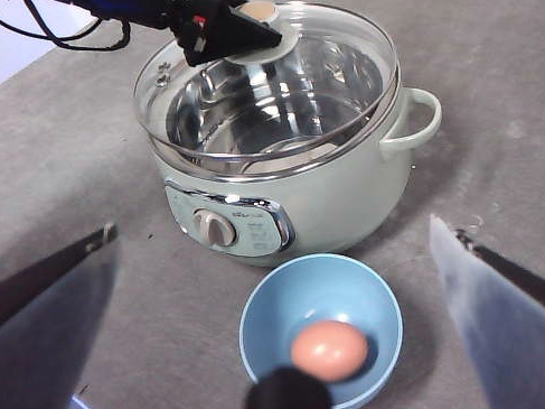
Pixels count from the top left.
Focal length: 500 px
Point to the steamer, then give the depth in cm. (Use "n/a" if it's out of view.)
349,198, 41 centimeters
As viewed from the wrist camera, by how much is the blue plate at 284,305 above or below the gripper's line? Roughly is fine. Answer in a sentence. (Use "n/a" if it's out of view.)
The gripper's vertical error to the blue plate at 284,305, expressed in its own frame, is 21 centimeters down.
Locate an egg and estimate the distance from the camera (cm). (Use "n/a" if it's out of view.)
329,349, 37 centimeters
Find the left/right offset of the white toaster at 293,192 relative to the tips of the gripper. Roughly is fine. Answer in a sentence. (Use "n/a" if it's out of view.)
n/a
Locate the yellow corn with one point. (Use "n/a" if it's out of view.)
n/a
